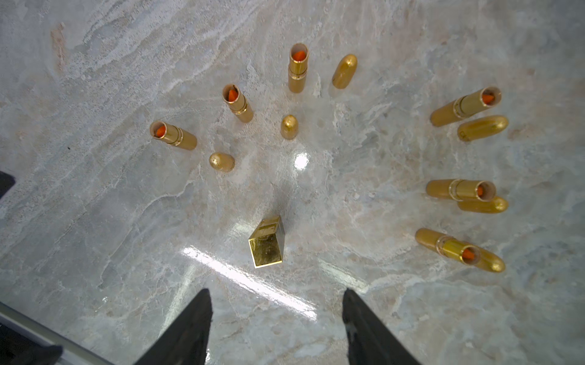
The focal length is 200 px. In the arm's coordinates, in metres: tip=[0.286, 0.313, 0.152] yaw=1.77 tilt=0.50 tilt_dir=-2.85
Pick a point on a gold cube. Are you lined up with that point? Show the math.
Gold cube: at (267, 238)
Where the gripper would land: (285, 254)
Gap right in the image: about -0.014 m
Gap up in the image: about 0.012 m
Image right, in the arm's axes = (cos(yaw), sin(yaw)) = (cos(1.77), sin(1.77)) = (-0.198, 0.980)
Image up, in the arm's axes = (-sin(yaw), cos(yaw)) = (-0.980, -0.198)
Move = gap right * image right + gap up * image up = -0.014 * (-0.198, 0.980) + 0.012 * (-0.980, -0.198) = (-0.009, -0.016) m
Goal = tip + move = (0.286, 0.313) + (-0.009, -0.016) = (0.277, 0.297) m
Length of the move = sqrt((-0.009)^2 + (-0.016)^2) = 0.018 m
Lined up (within 0.02 m)? 0.018 < 0.02, so yes
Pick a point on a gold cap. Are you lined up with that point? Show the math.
Gold cap: at (348, 64)
Where the gripper would land: (285, 254)
Gap right in the image: about 0.058 m
Gap up in the image: about 0.161 m
Image right, in the arm's axes = (cos(yaw), sin(yaw)) = (cos(1.77), sin(1.77)) = (-0.198, 0.980)
Image up, in the arm's axes = (-sin(yaw), cos(yaw)) = (-0.980, -0.198)
Move = gap right * image right + gap up * image up = 0.058 * (-0.198, 0.980) + 0.161 * (-0.980, -0.198) = (-0.169, 0.025) m
Goal = tip + move = (0.286, 0.313) + (-0.169, 0.025) = (0.117, 0.338) m
Length of the move = sqrt((-0.169)^2 + 0.025^2) = 0.171 m
Lined up (within 0.02 m)? 0.171 >= 0.02, so no
